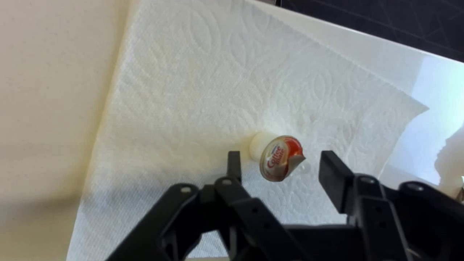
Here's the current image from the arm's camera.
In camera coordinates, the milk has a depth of 17.1 centimeters.
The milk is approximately 3.0 centimeters in width.
